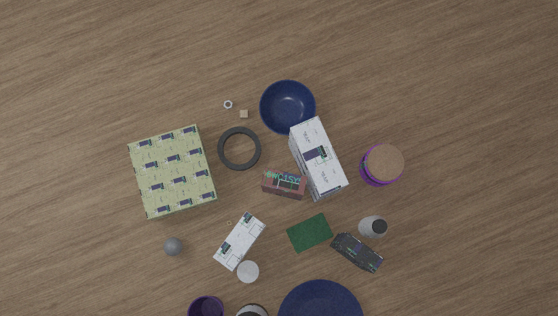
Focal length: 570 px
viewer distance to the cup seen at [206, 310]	1.3 meters
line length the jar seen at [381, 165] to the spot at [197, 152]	0.4 meters
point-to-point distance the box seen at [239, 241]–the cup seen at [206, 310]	0.2 meters
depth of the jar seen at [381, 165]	1.2 meters
